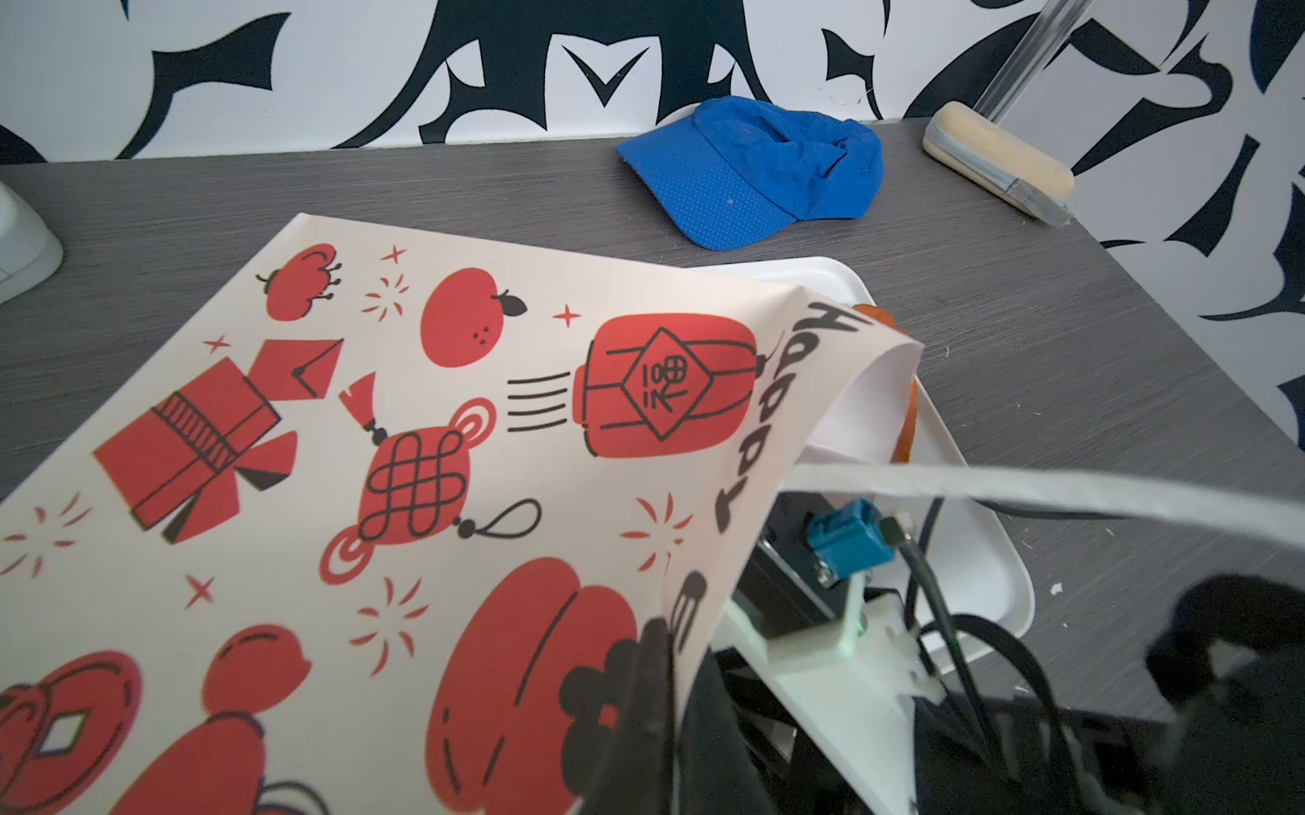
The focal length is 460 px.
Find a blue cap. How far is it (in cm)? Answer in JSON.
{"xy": [750, 168], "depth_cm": 41.6}
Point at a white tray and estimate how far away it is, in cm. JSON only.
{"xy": [976, 562], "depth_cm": 32.0}
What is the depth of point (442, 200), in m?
0.38
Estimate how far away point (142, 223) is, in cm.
31.7
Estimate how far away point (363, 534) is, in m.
0.15
